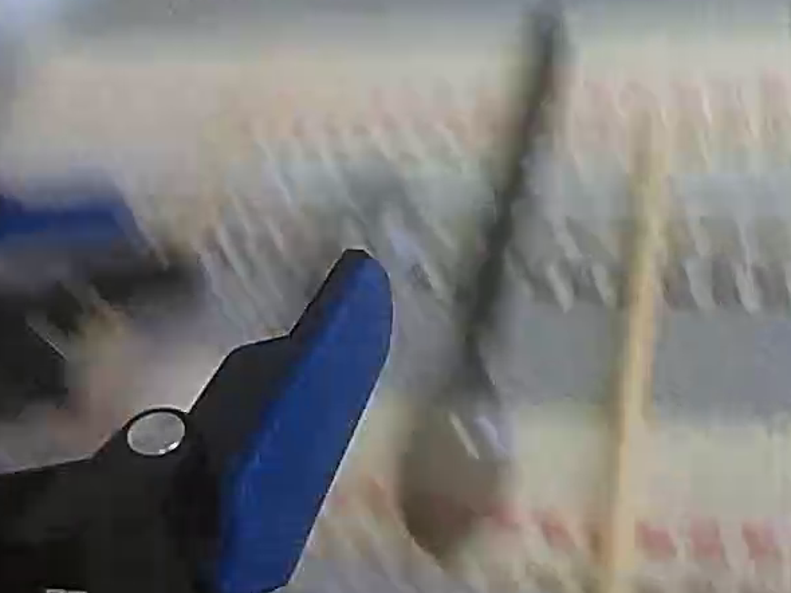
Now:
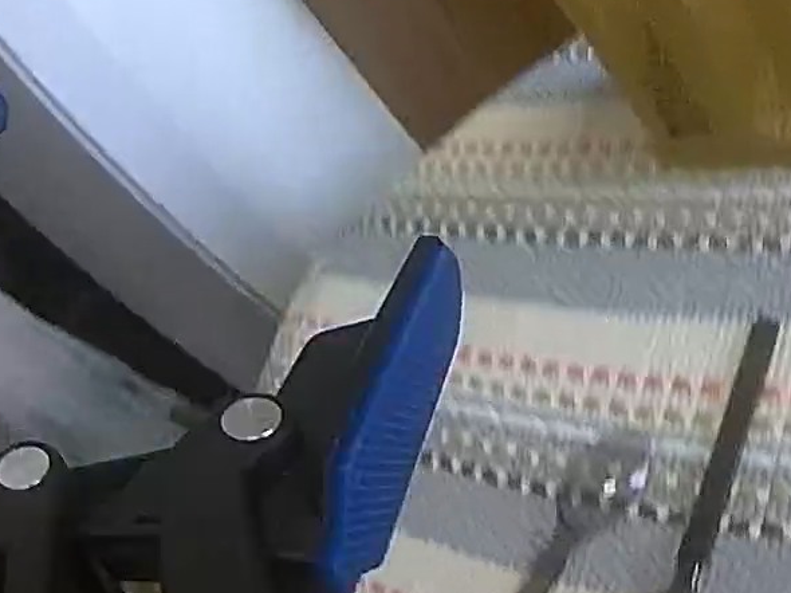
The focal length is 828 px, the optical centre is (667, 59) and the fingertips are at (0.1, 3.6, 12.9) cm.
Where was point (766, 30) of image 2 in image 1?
out of view
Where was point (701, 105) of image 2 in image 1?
out of view
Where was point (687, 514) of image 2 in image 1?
[474, 282]
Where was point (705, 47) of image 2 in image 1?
out of view
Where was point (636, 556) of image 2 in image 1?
[409, 337]
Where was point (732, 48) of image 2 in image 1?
out of view
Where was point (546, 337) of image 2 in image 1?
[301, 86]
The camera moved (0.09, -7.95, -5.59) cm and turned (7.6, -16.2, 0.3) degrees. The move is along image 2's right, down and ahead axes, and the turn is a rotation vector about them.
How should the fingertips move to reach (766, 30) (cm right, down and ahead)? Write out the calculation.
Same point in image 1: out of view, so can't triangulate
Depth by eye ≈ 32.0 cm
Right of the camera = (x - centre x) × depth / focal length = (766 - 667) × 32.0 / 828 = 3.8 cm
Down from the camera = (y - centre y) × depth / focal length = (30 - 59) × 32.0 / 828 = -1.1 cm
Offset = (right, down, depth) - fingertips = (3.8, -1.1, 32.0) - (0.1, 3.6, 12.9) = (3.7, -4.7, 19.1) cm
Would the fingertips close on that exact spot? no
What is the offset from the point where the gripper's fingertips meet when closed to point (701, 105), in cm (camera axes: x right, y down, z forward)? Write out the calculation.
Same point in image 1: out of view, so can't triangulate
Depth by eye ≈ 36.8 cm
Right of the camera = (x - centre x) × depth / focal length = (701 - 667) × 36.8 / 828 = 1.5 cm
Down from the camera = (y - centre y) × depth / focal length = (105 - 59) × 36.8 / 828 = 2.0 cm
Offset = (right, down, depth) - fingertips = (1.5, 2.0, 36.8) - (0.1, 3.6, 12.9) = (1.4, -1.6, 23.9) cm
Would the fingertips close on that exact spot? no
